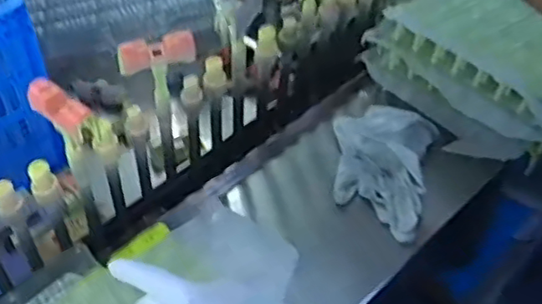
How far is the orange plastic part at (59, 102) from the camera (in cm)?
56.5
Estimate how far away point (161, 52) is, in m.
0.605
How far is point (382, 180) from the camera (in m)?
0.806
